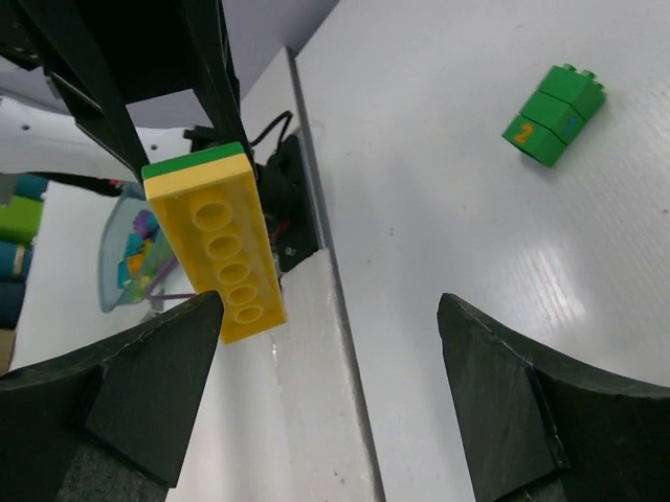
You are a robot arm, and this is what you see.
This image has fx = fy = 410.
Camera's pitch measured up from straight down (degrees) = 52
